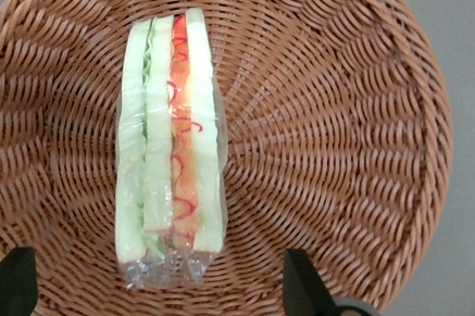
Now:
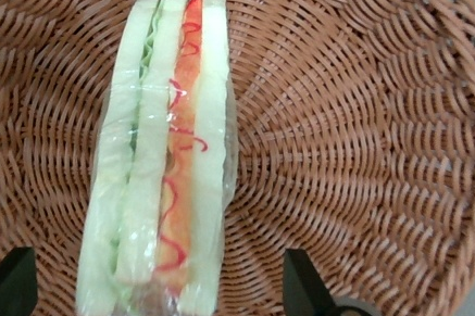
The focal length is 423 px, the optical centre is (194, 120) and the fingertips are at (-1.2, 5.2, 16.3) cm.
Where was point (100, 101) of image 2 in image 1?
[111, 111]
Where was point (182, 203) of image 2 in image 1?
[187, 170]
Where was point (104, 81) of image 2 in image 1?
[113, 95]
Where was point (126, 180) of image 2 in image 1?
[143, 158]
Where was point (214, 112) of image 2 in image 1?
[205, 101]
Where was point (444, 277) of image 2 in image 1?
[413, 221]
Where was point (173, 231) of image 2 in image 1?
[184, 191]
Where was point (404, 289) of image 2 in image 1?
[384, 237]
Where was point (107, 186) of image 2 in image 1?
[128, 164]
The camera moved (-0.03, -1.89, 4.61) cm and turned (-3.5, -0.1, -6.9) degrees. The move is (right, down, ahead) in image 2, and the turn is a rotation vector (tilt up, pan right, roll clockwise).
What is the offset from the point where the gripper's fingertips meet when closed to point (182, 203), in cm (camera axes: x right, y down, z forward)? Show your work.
In image 1: (187, 170)
Lens distortion: small
Corrected for the turn = (187, 170) rotated by (3.5, 0.1, 6.9) degrees = (183, 143)
Disparity in y = 143 - 203 = -60 px
Pixels from centre = 143 - 120 = 23 px
Depth = (focal length * move down - pixels from centre * move ahead) / disparity = (423 * (-1.89) - 23 * 4.61) / (-60) = (-799.47 - 106.03) / (-60) = -905.5 / (-60) = 15.1 cm
Right of the camera = (x - centre x) * depth / focal length = (182 - 194) * 15.1 / 423 = -0.4 cm
Down from the camera = (y - centre y) * depth / focal length = (203 - 120) * 15.1 / 423 = 3.0 cm
Offset = (right, down, depth) - fingertips = (-0.4, 3.0, 15.1) - (-1.2, 5.2, 16.3) = (0.8, -2.2, -1.2) cm
Between the fingers? no
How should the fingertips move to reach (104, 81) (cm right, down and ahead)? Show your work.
In image 1: (113, 95)
Lens distortion: small
Corrected for the turn = (113, 95) rotated by (3.5, 0.1, 6.9) degrees = (118, 59)
Disparity in y = 59 - 81 = -22 px
Pixels from centre = 59 - 120 = -61 px
Depth = (focal length * move down - pixels from centre * move ahead) / disparity = (423 * (-1.89) - (-61) * 4.61) / (-22) = (-799.47 - (-281.21)) / (-22) = -518.26 / (-22) = 23.6 cm
Right of the camera = (x - centre x) * depth / focal length = (104 - 194) * 23.6 / 423 = -5.0 cm
Down from the camera = (y - centre y) * depth / focal length = (81 - 120) * 23.6 / 423 = -2.2 cm
Offset = (right, down, depth) - fingertips = (-5.0, -2.2, 23.6) - (-1.2, 5.2, 16.3) = (-3.8, -7.4, 7.3) cm
Between the fingers? no
